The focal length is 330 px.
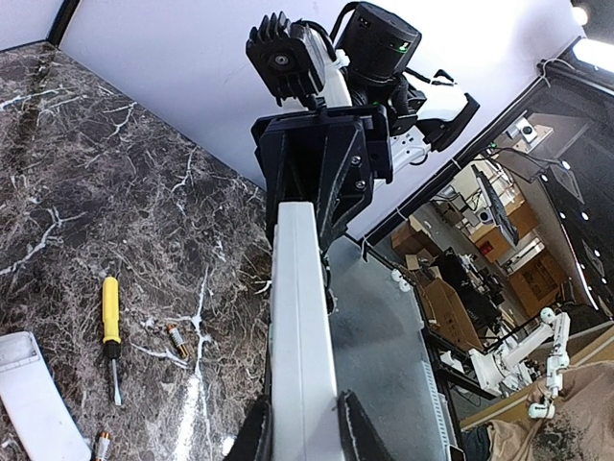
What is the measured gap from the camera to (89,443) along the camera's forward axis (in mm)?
213

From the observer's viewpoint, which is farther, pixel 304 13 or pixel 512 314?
pixel 512 314

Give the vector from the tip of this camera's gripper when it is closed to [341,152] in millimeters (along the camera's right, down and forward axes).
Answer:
(23, -103, 105)

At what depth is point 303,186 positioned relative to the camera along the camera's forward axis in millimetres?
244

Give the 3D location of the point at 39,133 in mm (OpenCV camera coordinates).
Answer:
(-397, -149, 380)

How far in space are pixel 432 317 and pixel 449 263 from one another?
1699 millimetres

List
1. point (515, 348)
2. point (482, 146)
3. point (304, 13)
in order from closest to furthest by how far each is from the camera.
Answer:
point (304, 13)
point (482, 146)
point (515, 348)

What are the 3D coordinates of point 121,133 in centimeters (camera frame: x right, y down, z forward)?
(-32.6, -18.1, 52.6)

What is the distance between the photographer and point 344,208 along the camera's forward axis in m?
0.219

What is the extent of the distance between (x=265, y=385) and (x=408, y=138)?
1.486ft

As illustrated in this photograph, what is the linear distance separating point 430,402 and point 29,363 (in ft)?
2.434

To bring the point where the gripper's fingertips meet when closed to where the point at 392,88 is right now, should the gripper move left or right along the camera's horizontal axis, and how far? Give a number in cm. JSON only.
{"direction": "right", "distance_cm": 8.8}

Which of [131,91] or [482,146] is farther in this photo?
[482,146]

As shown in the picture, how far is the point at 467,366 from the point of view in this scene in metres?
0.890

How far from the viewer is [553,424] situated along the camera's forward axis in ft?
2.128

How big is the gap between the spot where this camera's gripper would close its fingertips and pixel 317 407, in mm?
12

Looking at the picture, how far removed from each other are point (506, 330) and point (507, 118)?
3.899 meters

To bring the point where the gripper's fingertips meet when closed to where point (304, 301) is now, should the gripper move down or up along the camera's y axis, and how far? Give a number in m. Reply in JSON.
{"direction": "up", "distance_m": 0.029}

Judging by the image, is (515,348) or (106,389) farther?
(515,348)

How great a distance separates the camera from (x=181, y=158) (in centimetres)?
61.1

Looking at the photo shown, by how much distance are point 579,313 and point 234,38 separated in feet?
10.672

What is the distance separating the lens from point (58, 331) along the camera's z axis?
25.9 centimetres

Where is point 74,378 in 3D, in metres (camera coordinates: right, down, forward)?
(-0.215, 0.141, 0.243)

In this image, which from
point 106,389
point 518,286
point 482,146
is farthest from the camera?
point 518,286

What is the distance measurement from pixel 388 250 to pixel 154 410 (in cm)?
362.1

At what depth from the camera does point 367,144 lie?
0.234m

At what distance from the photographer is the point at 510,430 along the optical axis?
28.99 inches
